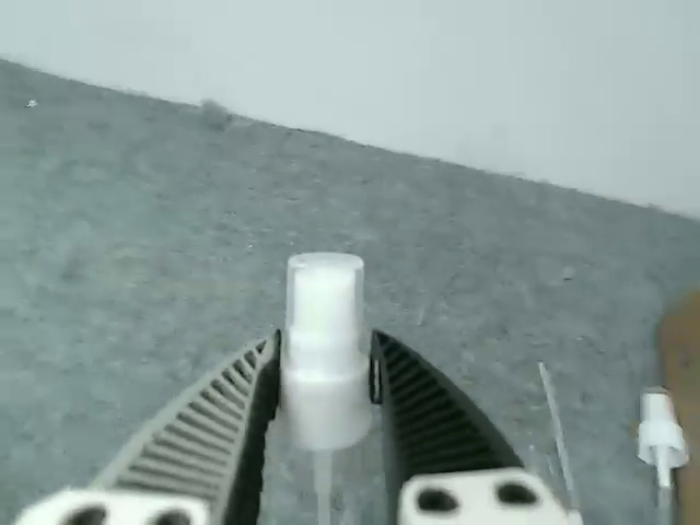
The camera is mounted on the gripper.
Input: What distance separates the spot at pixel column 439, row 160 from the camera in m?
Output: 0.459 meters
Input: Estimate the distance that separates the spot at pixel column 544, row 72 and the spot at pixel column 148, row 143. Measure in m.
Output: 0.329 meters
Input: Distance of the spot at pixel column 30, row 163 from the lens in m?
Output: 0.391 meters
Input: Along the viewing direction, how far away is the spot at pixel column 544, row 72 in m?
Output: 0.388 meters
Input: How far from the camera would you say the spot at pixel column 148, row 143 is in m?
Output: 0.423 meters
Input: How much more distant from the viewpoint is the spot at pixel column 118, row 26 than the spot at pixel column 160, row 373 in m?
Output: 0.150 meters
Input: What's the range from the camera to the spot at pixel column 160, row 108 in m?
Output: 0.458 meters
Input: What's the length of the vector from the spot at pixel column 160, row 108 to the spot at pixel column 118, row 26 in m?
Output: 0.074 meters
